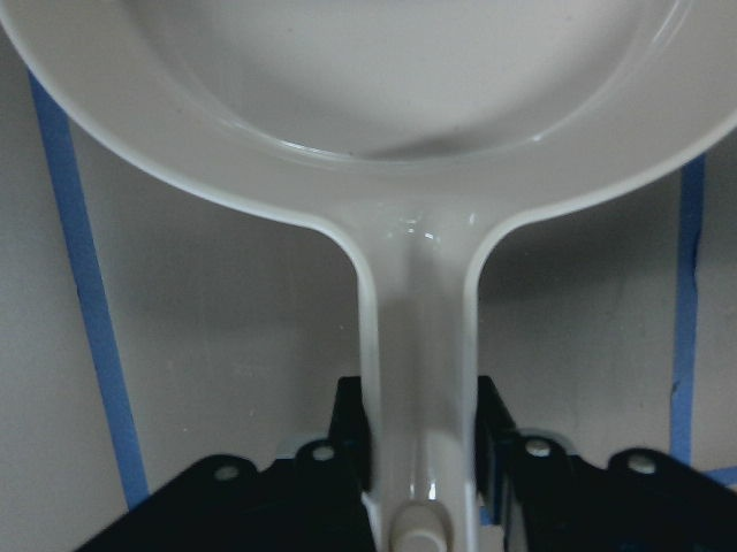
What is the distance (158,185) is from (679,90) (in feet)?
0.563

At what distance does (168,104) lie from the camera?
0.162 meters

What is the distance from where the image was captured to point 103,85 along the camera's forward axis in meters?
0.144

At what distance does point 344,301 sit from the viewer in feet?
0.693

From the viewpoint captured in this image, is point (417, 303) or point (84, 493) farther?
point (84, 493)

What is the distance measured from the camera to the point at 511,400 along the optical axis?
229 millimetres

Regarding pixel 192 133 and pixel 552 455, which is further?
pixel 192 133

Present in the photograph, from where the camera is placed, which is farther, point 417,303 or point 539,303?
point 539,303

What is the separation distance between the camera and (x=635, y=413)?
9.32 inches

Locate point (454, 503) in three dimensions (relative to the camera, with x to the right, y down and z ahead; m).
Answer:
(0.019, 0.058, 0.135)

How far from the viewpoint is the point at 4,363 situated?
0.202 meters

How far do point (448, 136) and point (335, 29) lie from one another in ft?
0.164

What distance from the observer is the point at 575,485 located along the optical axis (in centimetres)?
9.7

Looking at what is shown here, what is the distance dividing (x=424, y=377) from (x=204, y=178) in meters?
0.077

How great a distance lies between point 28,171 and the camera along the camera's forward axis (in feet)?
0.618

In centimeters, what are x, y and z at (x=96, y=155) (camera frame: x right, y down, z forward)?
(-10.0, -4.2, 19.0)

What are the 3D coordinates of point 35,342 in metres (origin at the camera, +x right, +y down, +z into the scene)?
(-0.129, 0.025, 0.202)

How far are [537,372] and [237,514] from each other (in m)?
0.164

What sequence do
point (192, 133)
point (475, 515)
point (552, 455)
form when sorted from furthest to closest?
point (192, 133), point (475, 515), point (552, 455)

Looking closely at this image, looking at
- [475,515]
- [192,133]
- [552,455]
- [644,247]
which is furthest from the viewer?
[644,247]

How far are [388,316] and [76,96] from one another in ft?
0.314

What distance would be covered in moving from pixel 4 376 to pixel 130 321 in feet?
0.172

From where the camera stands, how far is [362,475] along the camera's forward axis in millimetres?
128
